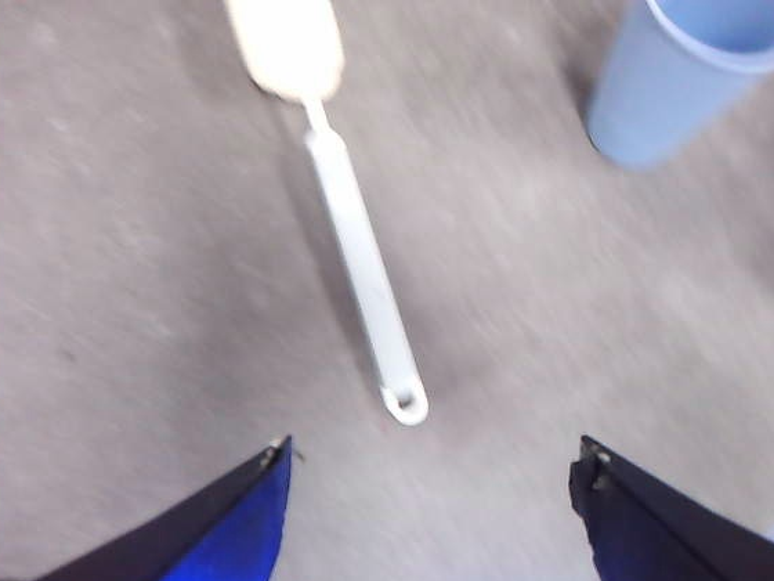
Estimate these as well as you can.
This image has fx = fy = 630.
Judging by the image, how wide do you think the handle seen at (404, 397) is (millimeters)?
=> 20 millimeters.
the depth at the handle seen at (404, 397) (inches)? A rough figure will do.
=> 13 inches.
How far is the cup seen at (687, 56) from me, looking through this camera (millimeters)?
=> 298 millimeters.
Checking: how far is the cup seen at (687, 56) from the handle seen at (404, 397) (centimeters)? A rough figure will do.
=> 21 centimeters.
